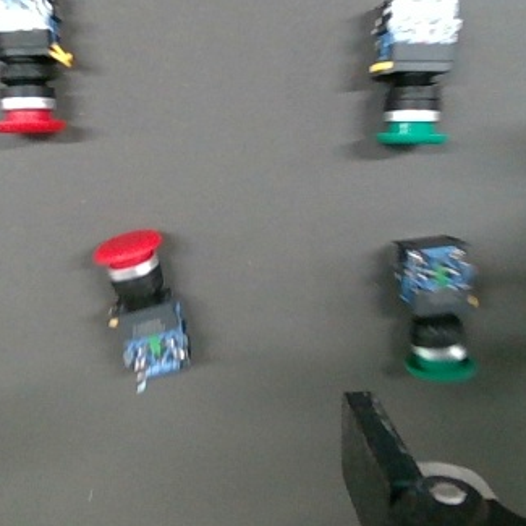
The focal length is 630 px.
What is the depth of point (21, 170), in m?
0.358
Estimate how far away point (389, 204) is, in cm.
36.5
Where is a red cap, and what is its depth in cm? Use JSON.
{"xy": [133, 248], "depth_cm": 33.8}
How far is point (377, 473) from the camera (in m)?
0.118
